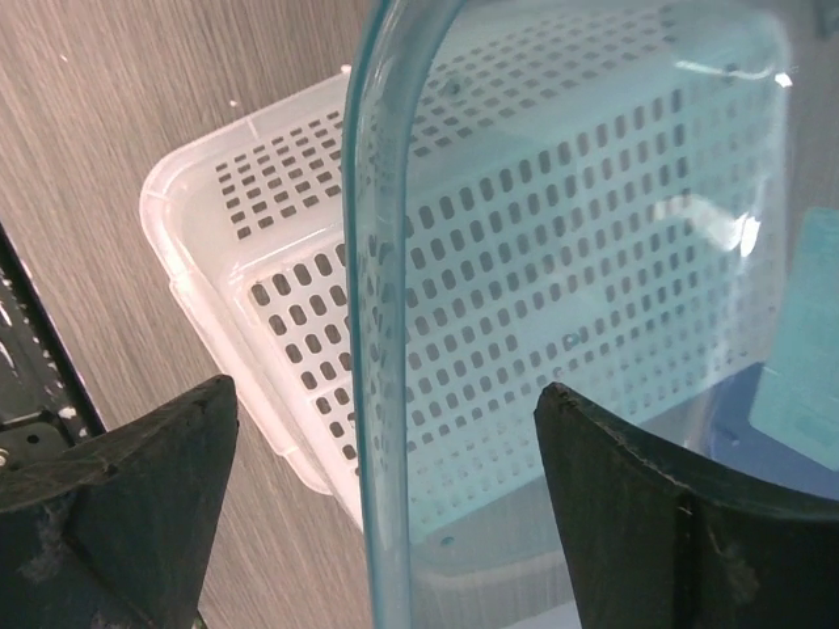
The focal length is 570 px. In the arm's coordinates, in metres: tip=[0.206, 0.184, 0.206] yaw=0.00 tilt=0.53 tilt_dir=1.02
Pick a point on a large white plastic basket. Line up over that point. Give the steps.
Large white plastic basket: pixel (243, 193)
Spot straight below the gripper: (318, 272)
Offset right in the image: about -0.025 m
Offset up in the image: about 0.025 m
Image right, in the arm's axes = (cos(yaw), sin(yaw)) = (cos(0.00), sin(0.00)) = (1.000, 0.000)
Image up, in the arm's axes = (-sin(yaw), cos(yaw)) = (0.000, 1.000)
Move = offset right * image right + offset up * image up = -0.025 * (1.000, 0.000) + 0.025 * (0.000, 1.000) = (-0.025, 0.025) m
New position = tip + move = (0.206, 0.184) + (-0.025, 0.025) = (0.181, 0.209) m
Distance to move = sqrt((-0.025)^2 + 0.025^2) = 0.035 m
Lined up to begin with (within 0.02 m)? 0.035 >= 0.02, so no
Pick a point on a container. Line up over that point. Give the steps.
Container: pixel (652, 180)
Spot straight below the gripper: (318, 272)
Offset right in the image: about 0.157 m
Offset up in the image: about 0.030 m
Image right, in the arm's axes = (cos(yaw), sin(yaw)) = (cos(0.00), sin(0.00)) = (1.000, 0.000)
Image up, in the arm's axes = (-sin(yaw), cos(yaw)) = (0.000, 1.000)
Move = offset right * image right + offset up * image up = 0.157 * (1.000, 0.000) + 0.030 * (0.000, 1.000) = (0.157, 0.030) m
New position = tip + move = (0.206, 0.184) + (0.157, 0.030) = (0.363, 0.214) m
Distance to move = sqrt(0.157^2 + 0.030^2) = 0.160 m
Lined up to begin with (within 0.02 m)? 0.160 >= 0.02, so no
